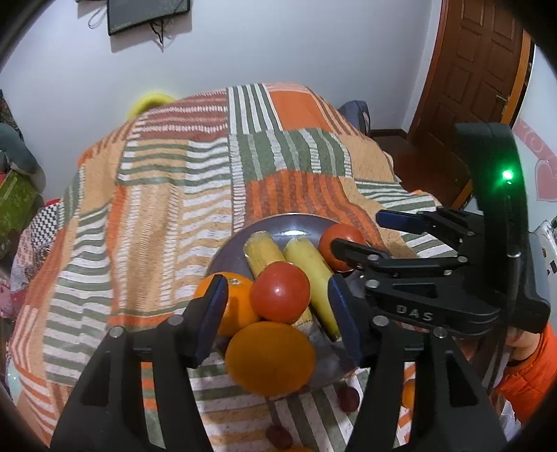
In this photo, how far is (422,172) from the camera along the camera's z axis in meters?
1.449

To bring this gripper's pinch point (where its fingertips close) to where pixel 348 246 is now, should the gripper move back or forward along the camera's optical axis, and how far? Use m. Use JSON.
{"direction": "forward", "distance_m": 0.026}

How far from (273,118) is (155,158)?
0.803 ft

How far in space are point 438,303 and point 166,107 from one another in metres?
0.527

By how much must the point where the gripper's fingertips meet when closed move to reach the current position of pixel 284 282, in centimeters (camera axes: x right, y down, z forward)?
(0.4, 0.5, 1.5)

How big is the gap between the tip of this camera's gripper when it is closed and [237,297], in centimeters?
5.3

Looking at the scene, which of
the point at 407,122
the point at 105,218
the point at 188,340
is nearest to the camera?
the point at 188,340

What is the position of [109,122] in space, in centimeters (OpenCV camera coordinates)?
(-90.4, -54.4, 77.4)

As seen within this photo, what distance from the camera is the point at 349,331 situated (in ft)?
0.258

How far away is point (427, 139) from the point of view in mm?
1524

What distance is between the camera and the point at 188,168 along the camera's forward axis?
321 millimetres

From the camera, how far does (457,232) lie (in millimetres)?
122

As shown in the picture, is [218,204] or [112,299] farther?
[218,204]

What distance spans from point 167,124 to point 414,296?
0.446 m

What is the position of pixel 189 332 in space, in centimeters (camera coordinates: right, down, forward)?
(-3.5, 4.3, 7.2)

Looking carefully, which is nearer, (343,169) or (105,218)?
(105,218)

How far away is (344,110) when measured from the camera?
3.957 feet

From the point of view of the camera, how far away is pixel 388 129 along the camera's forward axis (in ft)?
5.606

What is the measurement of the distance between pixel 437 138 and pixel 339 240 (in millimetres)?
2023

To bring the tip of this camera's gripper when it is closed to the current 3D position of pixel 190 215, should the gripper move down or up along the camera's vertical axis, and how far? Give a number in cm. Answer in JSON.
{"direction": "up", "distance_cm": 4.7}

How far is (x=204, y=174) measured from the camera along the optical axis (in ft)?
1.058

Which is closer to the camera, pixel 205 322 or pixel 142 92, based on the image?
pixel 205 322

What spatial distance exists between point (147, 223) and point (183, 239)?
0.181 ft

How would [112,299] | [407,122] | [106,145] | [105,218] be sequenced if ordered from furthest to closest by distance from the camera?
[407,122] > [106,145] > [105,218] > [112,299]

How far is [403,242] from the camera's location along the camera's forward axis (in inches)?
9.98

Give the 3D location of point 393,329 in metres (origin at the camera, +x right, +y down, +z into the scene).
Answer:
(0.044, 0.041, 0.067)

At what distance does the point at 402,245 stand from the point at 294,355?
0.207m
